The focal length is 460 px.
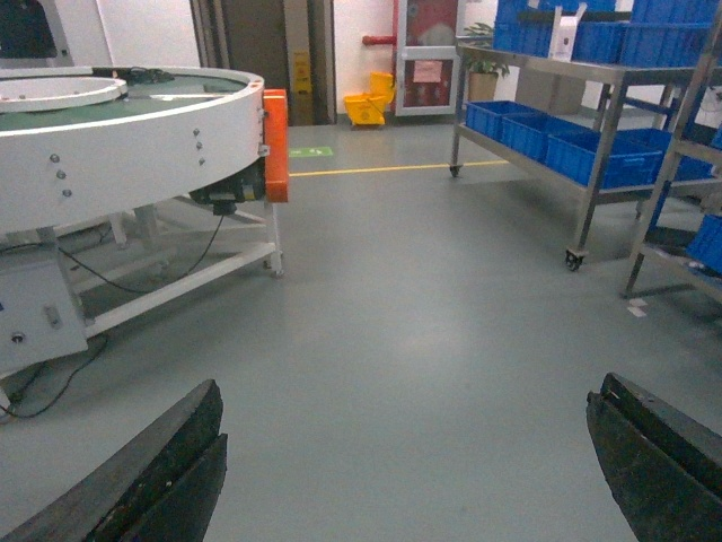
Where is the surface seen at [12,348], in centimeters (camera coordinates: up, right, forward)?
(-19.0, -102.2, 128.7)

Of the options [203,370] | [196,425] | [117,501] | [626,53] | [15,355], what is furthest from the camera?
[626,53]

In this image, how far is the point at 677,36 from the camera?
1.826m

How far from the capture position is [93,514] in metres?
0.063

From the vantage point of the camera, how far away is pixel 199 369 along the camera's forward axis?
5.169ft

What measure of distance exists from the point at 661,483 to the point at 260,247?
2009mm

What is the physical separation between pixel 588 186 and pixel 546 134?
452mm

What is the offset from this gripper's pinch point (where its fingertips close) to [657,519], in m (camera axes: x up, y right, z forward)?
(-0.022, 0.044, -0.016)

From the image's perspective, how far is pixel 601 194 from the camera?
6.597ft

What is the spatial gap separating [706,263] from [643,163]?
579 mm

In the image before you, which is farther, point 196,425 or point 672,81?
point 672,81

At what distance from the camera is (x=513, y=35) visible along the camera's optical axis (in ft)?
8.849

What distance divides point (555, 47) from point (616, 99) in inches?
25.37

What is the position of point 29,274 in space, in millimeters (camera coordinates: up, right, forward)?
(19, -933, 1233)

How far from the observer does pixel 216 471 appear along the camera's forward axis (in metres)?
0.101

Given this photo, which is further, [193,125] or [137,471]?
[193,125]

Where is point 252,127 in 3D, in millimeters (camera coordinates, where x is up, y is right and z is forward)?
(548, -424, 1607)

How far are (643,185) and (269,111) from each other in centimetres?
169.5

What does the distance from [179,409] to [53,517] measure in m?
0.025

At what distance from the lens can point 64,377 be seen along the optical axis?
154.0 cm

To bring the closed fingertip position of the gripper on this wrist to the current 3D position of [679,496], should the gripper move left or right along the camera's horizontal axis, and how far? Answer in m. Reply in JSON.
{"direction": "right", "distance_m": 0.044}

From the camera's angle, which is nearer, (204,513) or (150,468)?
(150,468)

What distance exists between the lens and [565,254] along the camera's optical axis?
233.8cm

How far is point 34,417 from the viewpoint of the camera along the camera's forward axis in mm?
1391

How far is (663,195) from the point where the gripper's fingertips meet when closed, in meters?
2.032

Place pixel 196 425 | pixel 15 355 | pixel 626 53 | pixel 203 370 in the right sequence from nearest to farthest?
pixel 196 425 → pixel 15 355 → pixel 203 370 → pixel 626 53

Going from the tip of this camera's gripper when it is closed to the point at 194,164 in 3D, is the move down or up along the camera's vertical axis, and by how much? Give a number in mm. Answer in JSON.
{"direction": "up", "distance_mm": 378}
